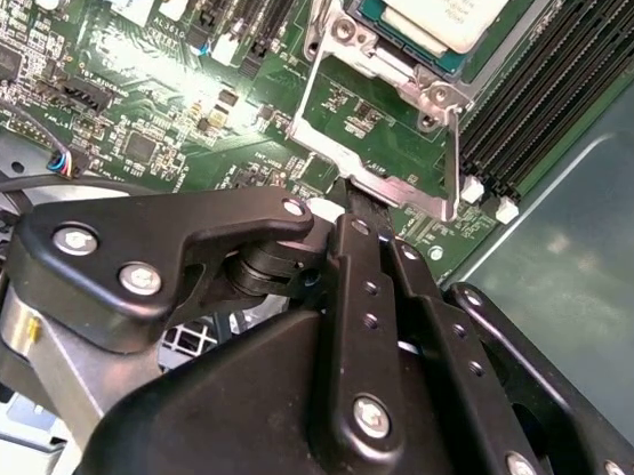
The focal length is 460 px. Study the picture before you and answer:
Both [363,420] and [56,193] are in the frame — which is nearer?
[363,420]

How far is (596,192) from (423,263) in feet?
0.32

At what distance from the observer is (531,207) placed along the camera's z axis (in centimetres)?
20.8

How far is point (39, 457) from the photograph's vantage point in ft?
0.59

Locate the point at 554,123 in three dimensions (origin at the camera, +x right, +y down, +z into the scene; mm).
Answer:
(101, -49, 191)

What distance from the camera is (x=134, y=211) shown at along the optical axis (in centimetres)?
8.6

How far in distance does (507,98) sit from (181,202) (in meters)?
0.15

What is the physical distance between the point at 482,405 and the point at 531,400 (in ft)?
0.10

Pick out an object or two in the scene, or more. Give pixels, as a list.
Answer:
- cpu cover [390,182]

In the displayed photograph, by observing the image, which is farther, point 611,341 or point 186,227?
point 611,341

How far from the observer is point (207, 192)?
10.5cm

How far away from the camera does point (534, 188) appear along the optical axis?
8.18 inches

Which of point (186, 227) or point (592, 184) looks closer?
point (186, 227)

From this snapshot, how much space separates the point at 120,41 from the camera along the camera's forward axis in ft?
0.56

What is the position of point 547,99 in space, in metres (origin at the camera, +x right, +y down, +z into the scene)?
(0.096, -0.057, 0.185)

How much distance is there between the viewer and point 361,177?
159 millimetres

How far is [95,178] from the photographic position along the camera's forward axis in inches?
7.69

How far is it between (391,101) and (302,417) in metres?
0.15
